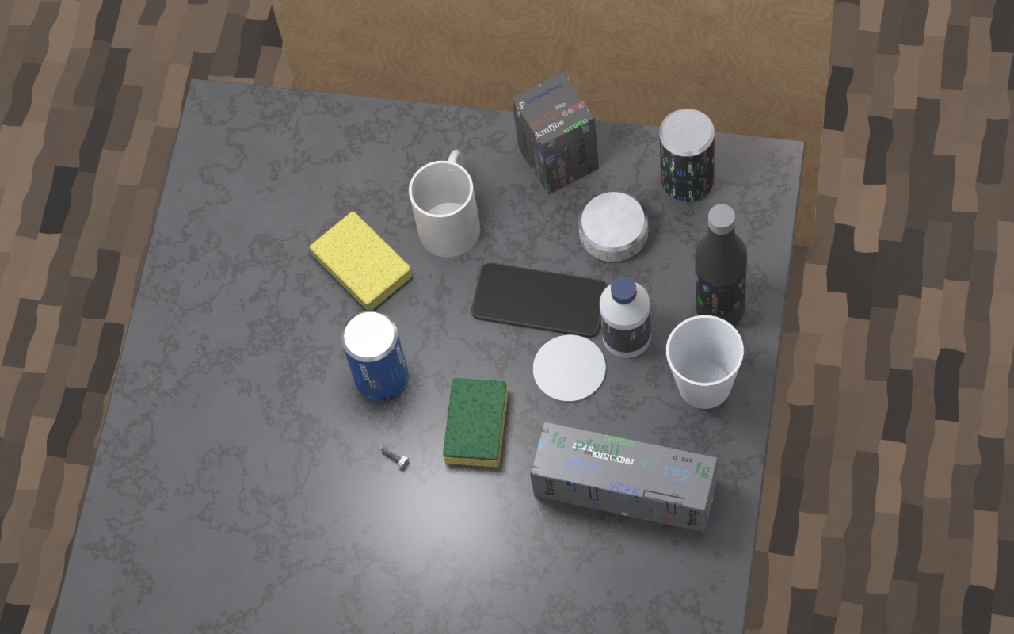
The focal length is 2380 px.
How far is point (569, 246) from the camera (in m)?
2.932
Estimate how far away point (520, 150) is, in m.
2.996
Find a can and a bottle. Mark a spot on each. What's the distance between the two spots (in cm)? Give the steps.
Can: at (375, 355), depth ≈ 275.3 cm
Bottle: at (625, 318), depth ≈ 277.5 cm
Gap across the image ≈ 29.4 cm
Depth gap = 277.5 - 275.3 = 2.2 cm
Total distance = sqrt(gap across the image^2 + depth gap^2) = sqrt(29.4^2 + 2.2^2) = 29.5 cm
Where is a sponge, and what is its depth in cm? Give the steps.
Position in the image: (475, 422)
Opposite edges: (470, 464), (480, 380)
Size in the image = sqrt((480 - 470)^2 + (464 - 380)^2) = 85 px
True size ≈ 10.5 cm
Depth = focal length * true size / size in the image = 2380 * 10.5 / 85 = 294.0 cm
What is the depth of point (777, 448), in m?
3.754
